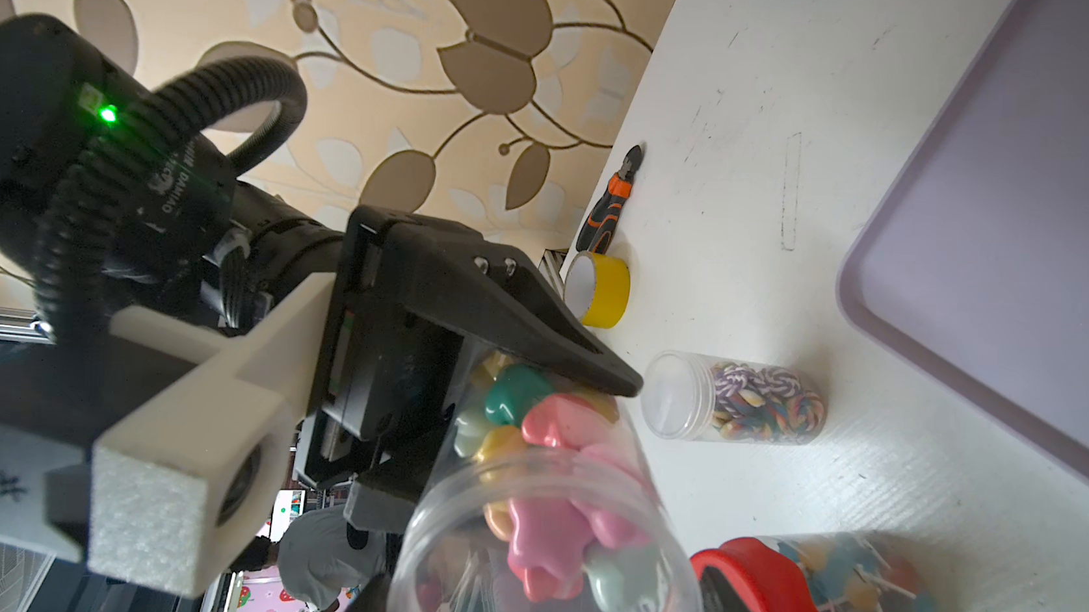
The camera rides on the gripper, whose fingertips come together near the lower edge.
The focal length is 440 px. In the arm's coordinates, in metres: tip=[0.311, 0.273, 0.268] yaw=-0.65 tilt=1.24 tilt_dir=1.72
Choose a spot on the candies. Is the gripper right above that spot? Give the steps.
Candies: pixel (554, 544)
Going straight down, the gripper lands at: (552, 598)
Error right in the image ~ 0.004 m
Error up in the image ~ 0.011 m
Image right, in the arm's axes = (cos(yaw), sin(yaw)) = (cos(-0.65), sin(-0.65)) = (0.796, -0.605)
Image up, in the arm's axes = (-sin(yaw), cos(yaw)) = (0.605, 0.796)
Move = error right * image right + error up * image up = 0.004 * (0.796, -0.605) + 0.011 * (0.605, 0.796) = (0.010, 0.006) m
New position = tip + move = (0.311, 0.273) + (0.010, 0.006) = (0.321, 0.279) m
Distance to move = sqrt(0.010**2 + 0.006**2) = 0.012 m
Lined up (within 0.02 m)? 0.012 < 0.02, so yes
